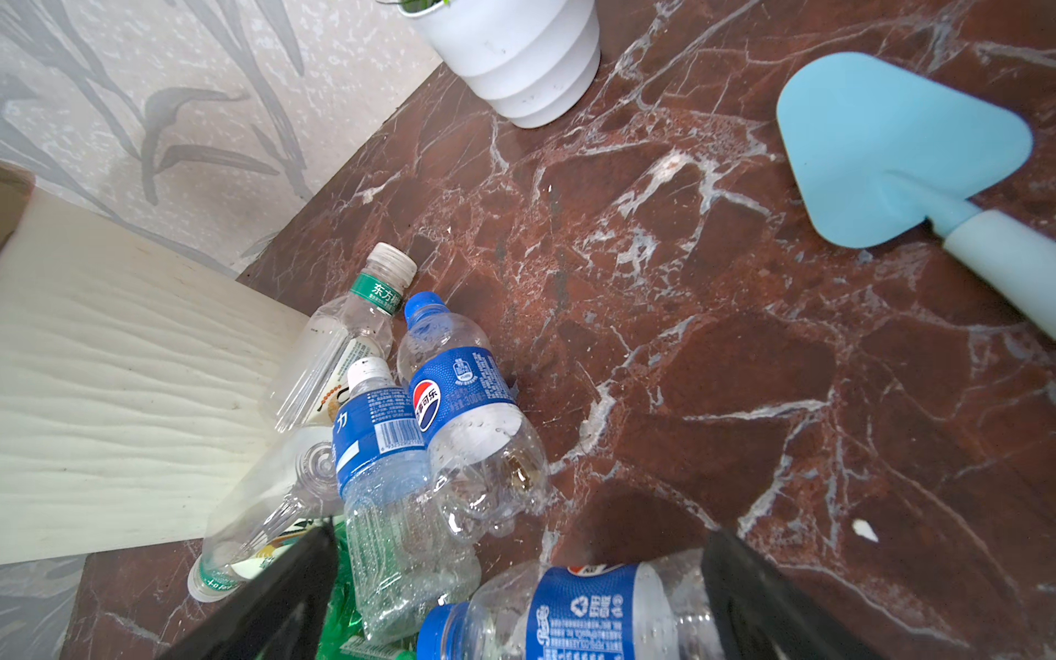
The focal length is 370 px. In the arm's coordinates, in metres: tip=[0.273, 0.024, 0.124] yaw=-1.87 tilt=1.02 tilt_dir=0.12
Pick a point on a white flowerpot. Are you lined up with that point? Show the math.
White flowerpot: pixel (515, 51)
Spot straight below the gripper: (639, 528)
Offset right in the image ≈ -0.021 m
Offset up in the image ≈ 0.266 m
Image right, in the arm's axes = (cos(yaw), sin(yaw)) = (cos(-1.87), sin(-1.87)) = (-0.295, -0.956)
Image up, in the arm's axes = (-sin(yaw), cos(yaw)) = (0.956, -0.295)
Move = offset right × image right + offset up × image up = -0.021 × (-0.295, -0.956) + 0.266 × (0.956, -0.295) = (0.260, -0.058) m
Goal = tip + move = (0.273, 0.024) + (0.260, -0.058) = (0.533, -0.034) m
Length of the move = √(0.260² + (-0.058)²) = 0.266 m
Lined up (within 0.02 m)? 0.266 ≥ 0.02, so no
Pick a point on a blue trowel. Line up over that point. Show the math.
Blue trowel: pixel (897, 149)
Spot straight below the gripper: (639, 528)
Offset right in the image ≈ 0.139 m
Offset up in the image ≈ 0.144 m
Image right, in the arm's axes = (cos(yaw), sin(yaw)) = (cos(-1.87), sin(-1.87)) = (-0.295, -0.956)
Image up, in the arm's axes = (-sin(yaw), cos(yaw)) = (0.956, -0.295)
Move = offset right × image right + offset up × image up = 0.139 × (-0.295, -0.956) + 0.144 × (0.956, -0.295) = (0.097, -0.175) m
Goal = tip + move = (0.273, 0.024) + (0.097, -0.175) = (0.370, -0.151) m
Length of the move = √(0.097² + (-0.175)²) = 0.200 m
Already lined up (within 0.02 m)? 0.200 ≥ 0.02, so no
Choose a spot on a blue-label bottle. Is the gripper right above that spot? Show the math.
Blue-label bottle: pixel (576, 617)
Spot straight below the gripper: (639, 528)
Offset right in the image ≈ -0.010 m
Offset up in the image ≈ -0.026 m
Image right, in the arm's axes = (cos(yaw), sin(yaw)) = (cos(-1.87), sin(-1.87)) = (-0.295, -0.956)
Image up, in the arm's axes = (-sin(yaw), cos(yaw)) = (0.956, -0.295)
Move = offset right × image right + offset up × image up = -0.010 × (-0.295, -0.956) + (-0.026) × (0.956, -0.295) = (-0.022, 0.017) m
Goal = tip + move = (0.273, 0.024) + (-0.022, 0.017) = (0.251, 0.041) m
Length of the move = √((-0.022)² + 0.017²) = 0.028 m
Lined up (within 0.02 m)? 0.028 ≥ 0.02, so no
